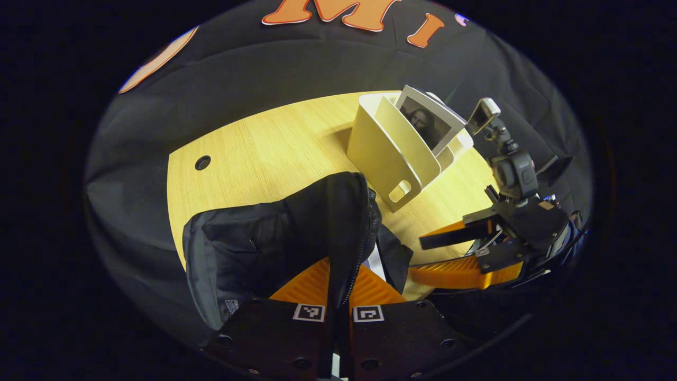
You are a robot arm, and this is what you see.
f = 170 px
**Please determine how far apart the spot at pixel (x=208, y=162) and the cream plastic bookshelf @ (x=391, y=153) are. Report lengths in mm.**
504mm.

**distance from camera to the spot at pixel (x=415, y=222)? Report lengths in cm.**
40.9cm.

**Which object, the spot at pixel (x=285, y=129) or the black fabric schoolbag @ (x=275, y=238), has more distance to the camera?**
The spot at pixel (x=285, y=129).

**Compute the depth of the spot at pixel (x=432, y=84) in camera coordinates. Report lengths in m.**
0.673m.

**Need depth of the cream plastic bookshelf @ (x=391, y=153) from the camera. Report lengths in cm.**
31.1cm.

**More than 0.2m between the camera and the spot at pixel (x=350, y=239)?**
No.

